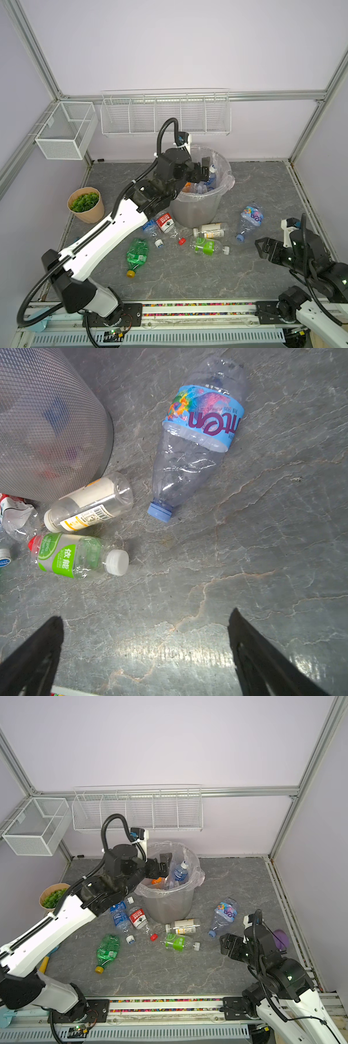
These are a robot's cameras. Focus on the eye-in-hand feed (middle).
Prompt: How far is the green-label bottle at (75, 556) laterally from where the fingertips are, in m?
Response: Left 0.094 m.

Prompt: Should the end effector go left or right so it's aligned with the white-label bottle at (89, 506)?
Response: Left.

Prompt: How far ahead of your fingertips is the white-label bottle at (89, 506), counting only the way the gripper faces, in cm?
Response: 19.5 cm.

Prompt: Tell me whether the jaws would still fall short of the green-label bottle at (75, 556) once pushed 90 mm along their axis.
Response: Yes.

